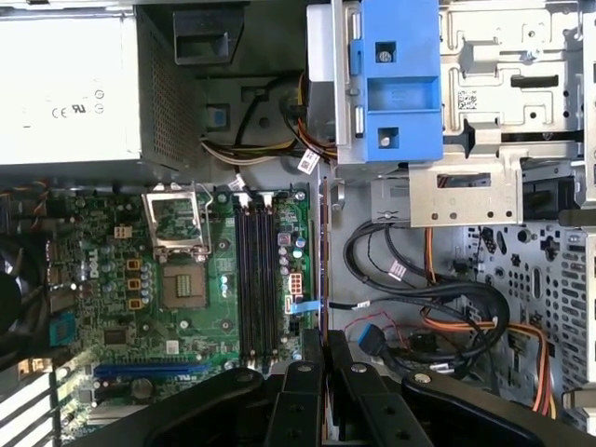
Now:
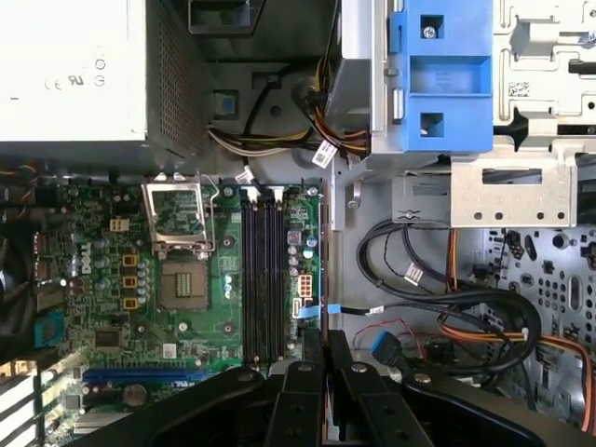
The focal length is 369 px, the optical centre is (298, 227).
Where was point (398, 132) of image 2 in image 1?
[360, 145]
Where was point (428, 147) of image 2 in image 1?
[386, 157]
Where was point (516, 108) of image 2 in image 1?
[465, 120]
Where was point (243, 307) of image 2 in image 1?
[239, 305]
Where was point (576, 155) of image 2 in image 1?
[522, 159]
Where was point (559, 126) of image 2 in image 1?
[503, 134]
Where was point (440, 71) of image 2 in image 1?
[396, 89]
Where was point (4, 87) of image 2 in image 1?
[18, 117]
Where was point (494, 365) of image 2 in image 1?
[468, 351]
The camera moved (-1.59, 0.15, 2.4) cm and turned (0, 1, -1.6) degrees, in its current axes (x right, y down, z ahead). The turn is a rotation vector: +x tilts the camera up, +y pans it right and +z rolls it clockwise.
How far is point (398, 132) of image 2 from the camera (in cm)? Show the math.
In image 1: (360, 145)
Lens distortion: small
With the camera's turn undone = (360, 145) rotated by (0, -1, 1.6) degrees = (356, 147)
Parallax in x = 356 − 398 = -42 px
Pixels from centre = 356 − 298 = 58 px
Depth = (focal length × move right − pixels from centre × move ahead) ÷ parallax = (369 × (-1.59) − 58 × 2.4) ÷ (-42) = (-586.71 − 139.2) ÷ (-42) = -725.91 ÷ (-42) = 17.3 cm
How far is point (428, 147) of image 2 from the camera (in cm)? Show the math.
In image 1: (386, 157)
Lens distortion: small
With the camera's turn undone = (386, 157) rotated by (0, -1, 1.6) degrees = (381, 160)
Parallax in x = 381 − 428 = -47 px
Pixels from centre = 381 − 298 = 83 px
Depth = (focal length × move right − pixels from centre × move ahead) ÷ parallax = (369 × (-1.59) − 83 × 2.4) ÷ (-47) = (-586.71 − 199.2) ÷ (-47) = -785.91 ÷ (-47) = 16.7 cm
